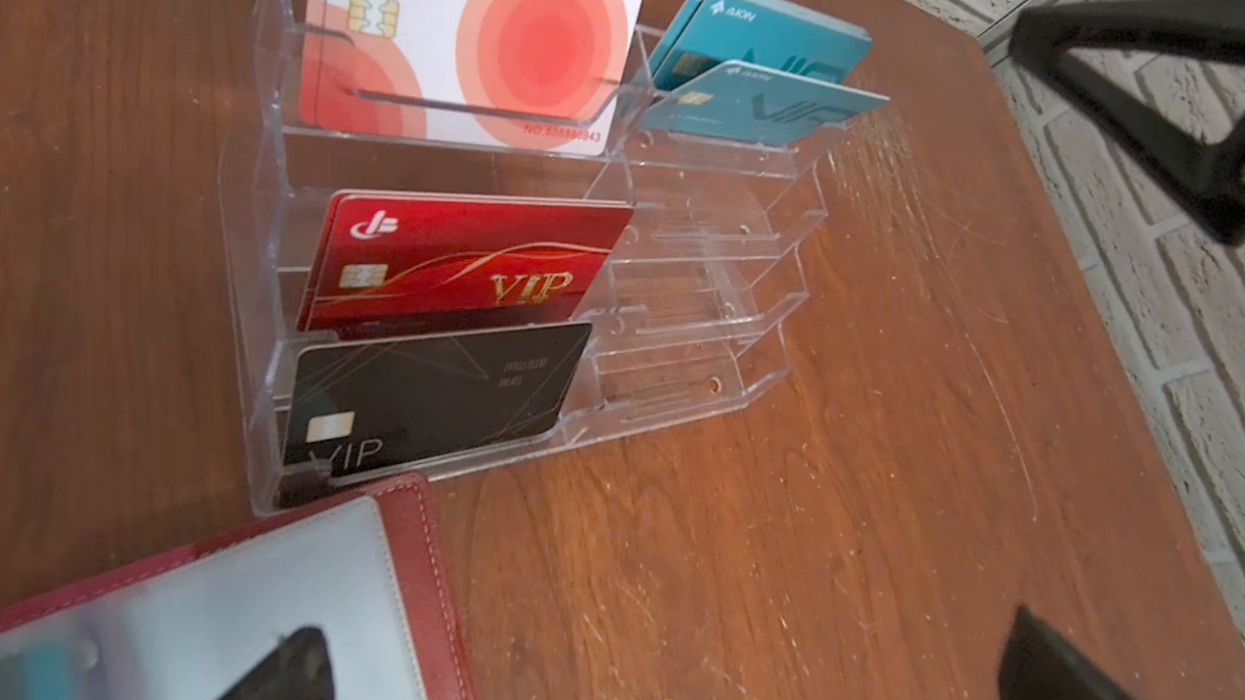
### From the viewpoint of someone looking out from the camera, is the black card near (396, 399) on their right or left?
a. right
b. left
b

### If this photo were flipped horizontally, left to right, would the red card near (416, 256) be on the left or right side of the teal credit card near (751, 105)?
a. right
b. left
a

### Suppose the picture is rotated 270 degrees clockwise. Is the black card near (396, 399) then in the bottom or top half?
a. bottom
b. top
a

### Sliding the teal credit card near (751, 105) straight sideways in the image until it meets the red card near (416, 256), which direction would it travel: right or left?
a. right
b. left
b

